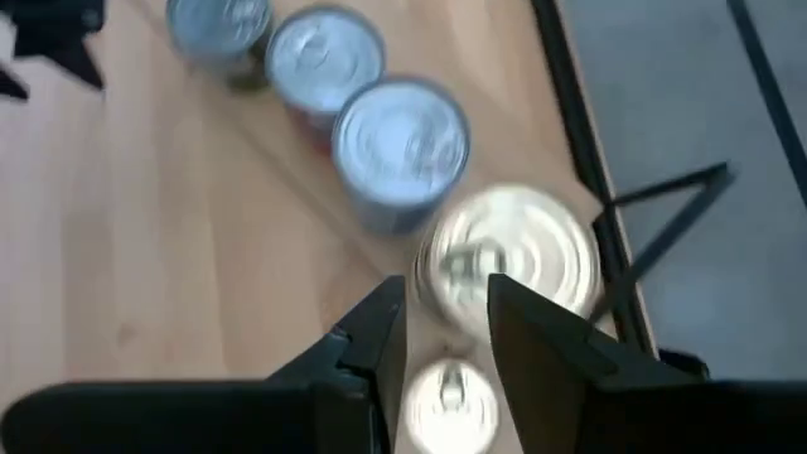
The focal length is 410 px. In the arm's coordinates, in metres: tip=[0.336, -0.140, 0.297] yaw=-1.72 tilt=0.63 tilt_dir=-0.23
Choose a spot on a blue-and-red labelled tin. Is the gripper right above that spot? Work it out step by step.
Blue-and-red labelled tin: at (220, 29)
Where the gripper would land: (393, 327)
Error right in the picture: about -0.149 m
Error up in the picture: about 0.233 m
Picture right, in the arm's axes = (cos(yaw), sin(yaw)) = (cos(-1.72), sin(-1.72)) = (-0.149, -0.989)
Picture up, in the arm's axes = (-sin(yaw), cos(yaw)) = (0.989, -0.149)
Move = error right * picture right + error up * picture up = -0.149 * (-0.149, -0.989) + 0.233 * (0.989, -0.149) = (0.253, 0.113) m
Target = tip + move = (0.336, -0.140) + (0.253, 0.113) = (0.589, -0.027) m
Length of the move = sqrt(0.253^2 + 0.113^2) = 0.277 m
Lined up (within 0.02 m)? 0.277 >= 0.02, so no
